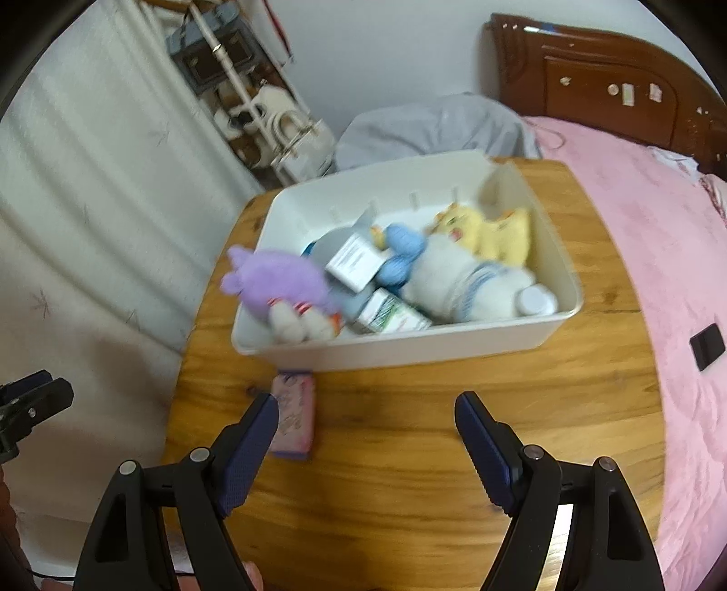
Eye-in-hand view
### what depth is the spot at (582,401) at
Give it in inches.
About 8 inches

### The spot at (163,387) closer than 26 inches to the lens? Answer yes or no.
Yes

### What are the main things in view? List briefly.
Wooden table, white bin, plush toys, small boxes, bed, curtain, bags, gripper jaws

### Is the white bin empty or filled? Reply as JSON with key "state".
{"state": "filled"}

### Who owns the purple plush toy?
Can't tell from the photo

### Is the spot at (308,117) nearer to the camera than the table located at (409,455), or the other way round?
The table located at (409,455)

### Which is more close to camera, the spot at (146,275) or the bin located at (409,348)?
The bin located at (409,348)

